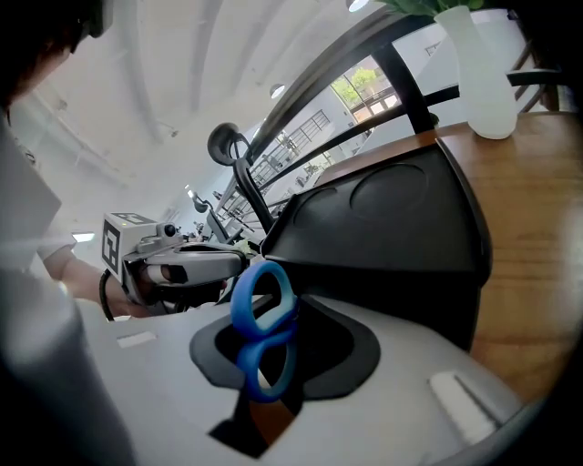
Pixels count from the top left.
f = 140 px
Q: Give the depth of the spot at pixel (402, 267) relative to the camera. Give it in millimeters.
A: 77 mm
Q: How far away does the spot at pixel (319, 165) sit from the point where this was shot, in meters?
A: 6.518 m
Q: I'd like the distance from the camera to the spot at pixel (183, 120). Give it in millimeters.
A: 2732 mm
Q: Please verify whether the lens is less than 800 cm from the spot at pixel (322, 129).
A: yes
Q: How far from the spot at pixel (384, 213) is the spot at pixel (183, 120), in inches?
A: 199.4 in
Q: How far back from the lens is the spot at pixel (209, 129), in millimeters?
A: 3372 mm
